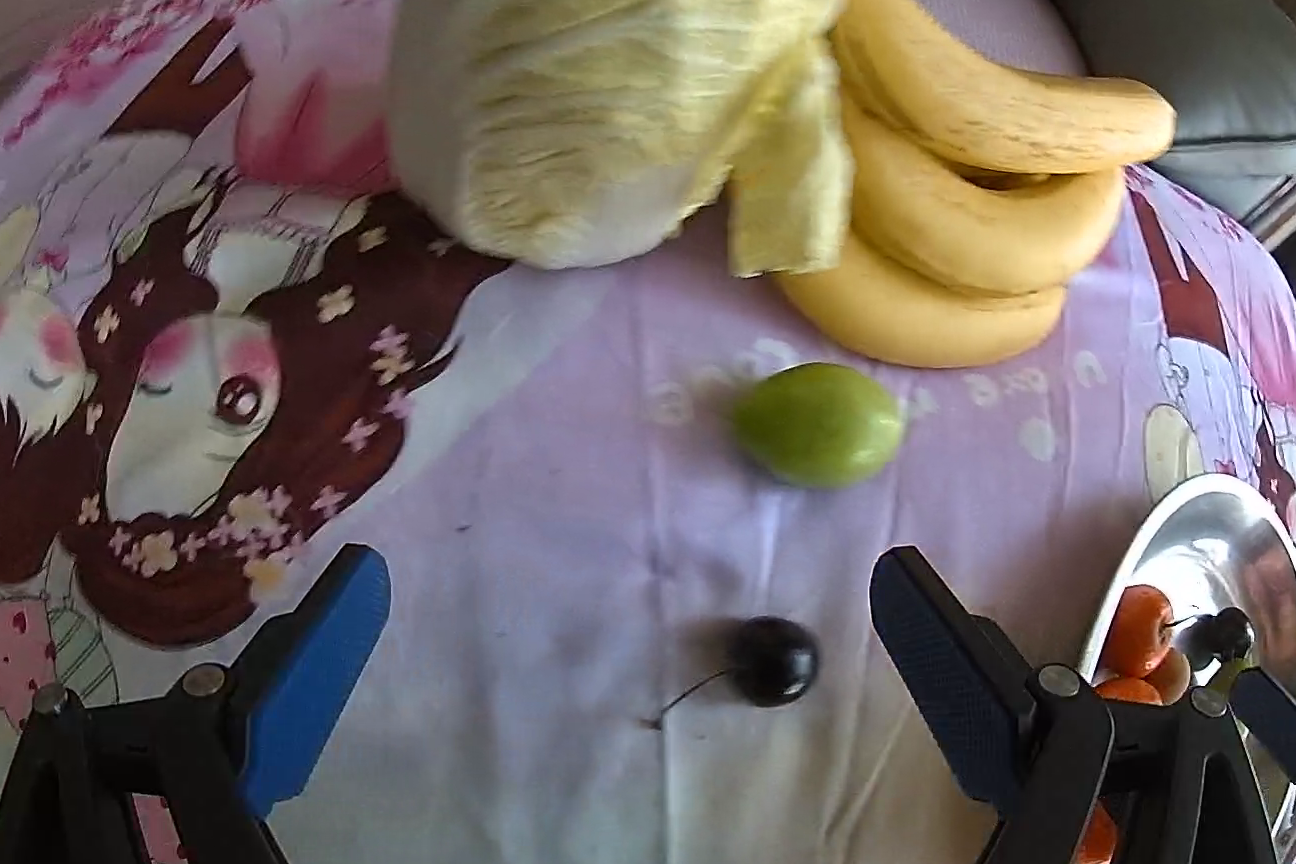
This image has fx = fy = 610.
Query: In image pixels, stepping by dx = x of the pale cabbage @ (620, 35) minus x of the small green fruit @ (817, 425) moves you which way, left or right?
Result: left
Query: If a robot asked for the leftmost of the pale cabbage @ (620, 35) and the small green fruit @ (817, 425) picked the pale cabbage @ (620, 35), did it make a mistake?
Result: no
